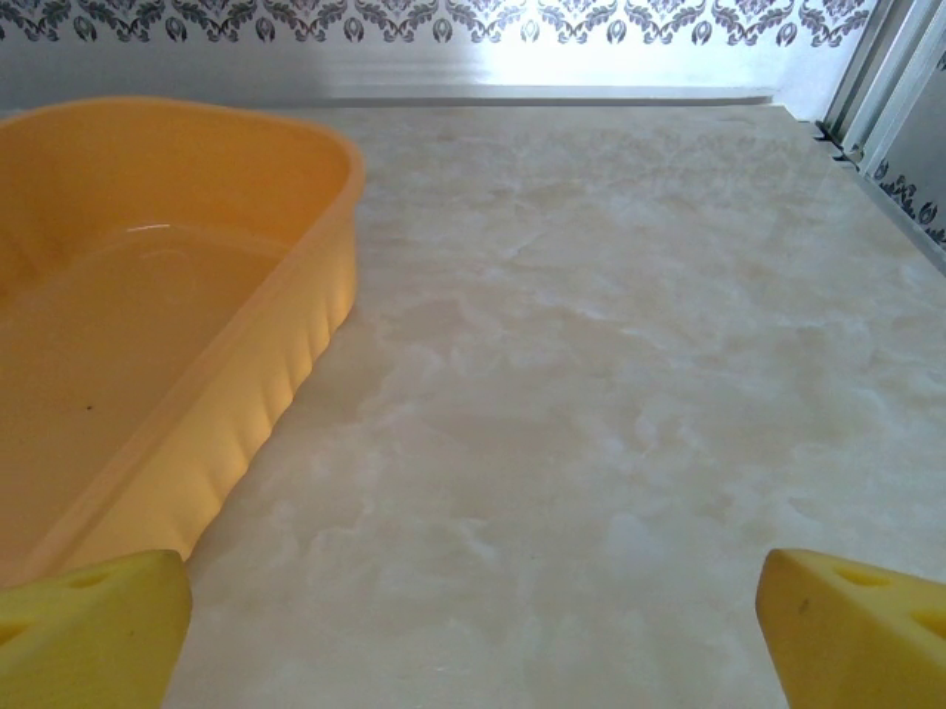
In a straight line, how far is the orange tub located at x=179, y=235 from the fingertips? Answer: Close to 26.0cm.
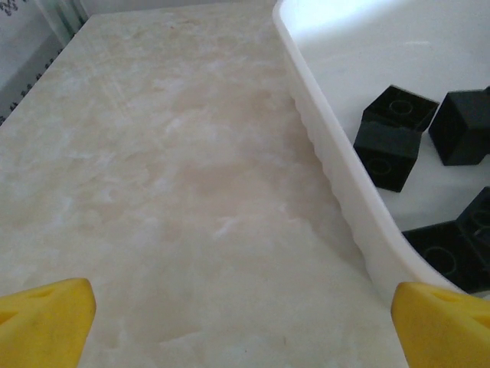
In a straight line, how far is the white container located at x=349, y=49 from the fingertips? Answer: Close to 22.8cm.
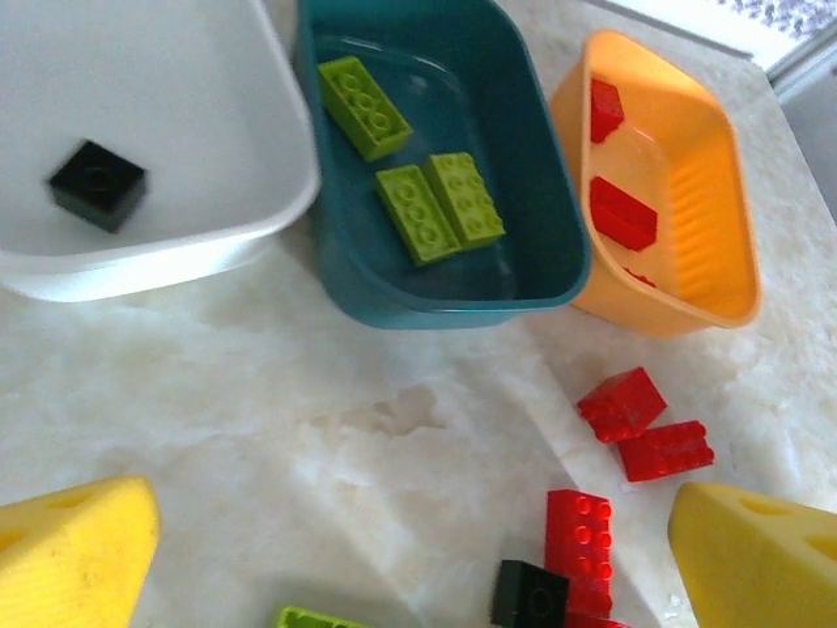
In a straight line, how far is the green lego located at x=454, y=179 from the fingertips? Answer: Close to 27.5cm.
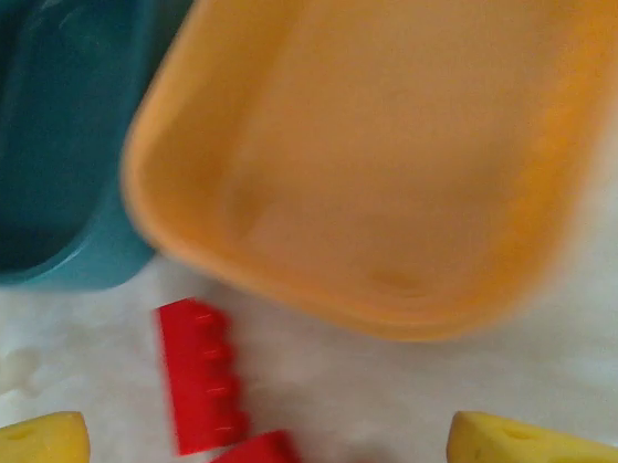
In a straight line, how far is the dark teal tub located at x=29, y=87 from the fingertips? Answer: Close to 31.0cm.
